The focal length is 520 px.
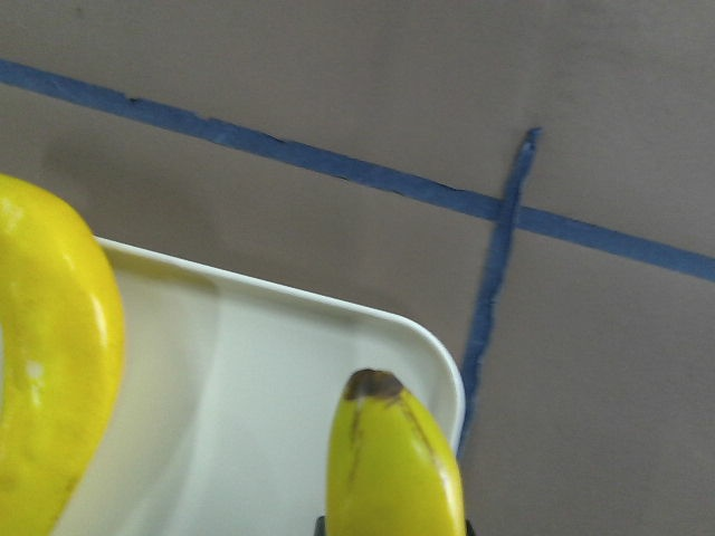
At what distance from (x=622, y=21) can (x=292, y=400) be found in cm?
21.5

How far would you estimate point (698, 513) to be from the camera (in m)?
0.220

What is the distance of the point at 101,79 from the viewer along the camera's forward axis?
0.220 meters

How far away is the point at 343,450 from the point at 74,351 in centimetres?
11.1

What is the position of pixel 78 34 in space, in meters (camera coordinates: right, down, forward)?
(-0.119, -0.101, 0.220)

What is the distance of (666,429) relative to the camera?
22.1cm

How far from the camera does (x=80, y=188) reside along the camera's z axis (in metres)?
0.219

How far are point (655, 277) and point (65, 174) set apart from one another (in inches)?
10.00

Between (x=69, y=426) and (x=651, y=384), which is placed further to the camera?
(x=651, y=384)

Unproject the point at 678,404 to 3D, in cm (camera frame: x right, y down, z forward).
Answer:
(13.7, 5.7, 22.1)

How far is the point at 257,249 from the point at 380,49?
10.0 centimetres

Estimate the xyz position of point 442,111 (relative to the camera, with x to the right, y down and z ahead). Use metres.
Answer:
(0.036, -0.068, 0.221)

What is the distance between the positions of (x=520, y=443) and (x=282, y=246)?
131 millimetres

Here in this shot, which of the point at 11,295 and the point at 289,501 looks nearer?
the point at 11,295

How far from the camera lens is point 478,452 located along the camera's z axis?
21.9cm

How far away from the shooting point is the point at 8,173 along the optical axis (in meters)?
0.218

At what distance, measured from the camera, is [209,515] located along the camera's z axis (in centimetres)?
21.5

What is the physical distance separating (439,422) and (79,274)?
0.483ft

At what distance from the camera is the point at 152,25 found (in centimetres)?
22.0

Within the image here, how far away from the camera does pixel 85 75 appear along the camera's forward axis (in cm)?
22.0
